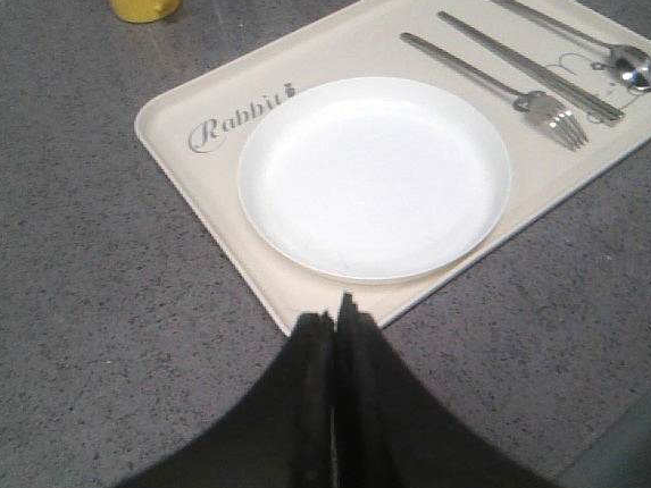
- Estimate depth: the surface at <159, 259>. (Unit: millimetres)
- About 371 millimetres.
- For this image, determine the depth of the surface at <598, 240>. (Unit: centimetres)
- Roughly 35.2 centimetres.
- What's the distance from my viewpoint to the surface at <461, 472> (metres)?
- The depth is 0.065 metres.
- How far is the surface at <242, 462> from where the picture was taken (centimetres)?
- 6.6 centimetres from the camera.
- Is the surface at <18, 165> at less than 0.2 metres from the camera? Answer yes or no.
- No.
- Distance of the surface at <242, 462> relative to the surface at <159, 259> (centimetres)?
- That's roughly 32.2 centimetres.
